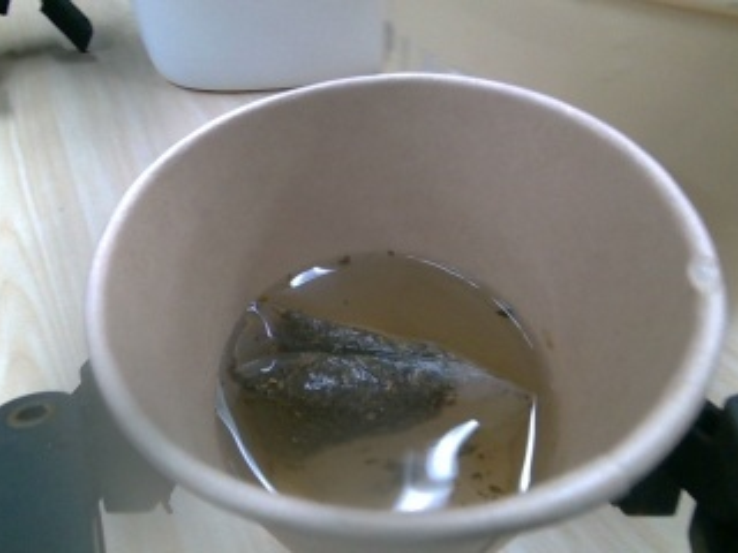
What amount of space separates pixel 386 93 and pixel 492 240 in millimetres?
42

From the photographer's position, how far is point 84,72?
1.077 feet

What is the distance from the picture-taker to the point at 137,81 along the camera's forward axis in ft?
1.049

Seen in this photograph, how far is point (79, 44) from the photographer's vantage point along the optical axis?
34.4 cm

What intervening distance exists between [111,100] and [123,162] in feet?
0.241

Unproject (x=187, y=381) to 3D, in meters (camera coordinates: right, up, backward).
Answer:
(-0.033, -0.019, -0.089)

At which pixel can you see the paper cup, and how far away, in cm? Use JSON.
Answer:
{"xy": [388, 173], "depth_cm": 11.7}

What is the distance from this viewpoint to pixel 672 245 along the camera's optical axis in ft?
0.242

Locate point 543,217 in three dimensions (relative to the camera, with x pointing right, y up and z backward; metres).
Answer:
(0.033, 0.011, -0.099)

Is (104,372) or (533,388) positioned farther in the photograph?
(533,388)

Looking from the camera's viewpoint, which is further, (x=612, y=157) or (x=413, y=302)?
(x=413, y=302)

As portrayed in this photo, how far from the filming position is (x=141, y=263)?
0.255ft

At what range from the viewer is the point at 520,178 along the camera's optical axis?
0.325ft

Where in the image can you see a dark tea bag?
(342, 385)

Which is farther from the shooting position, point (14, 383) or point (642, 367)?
point (14, 383)

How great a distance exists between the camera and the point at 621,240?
84 millimetres

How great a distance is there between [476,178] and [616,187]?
0.098ft

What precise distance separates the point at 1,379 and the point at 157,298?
13.9 cm

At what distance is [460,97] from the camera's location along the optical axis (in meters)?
0.097
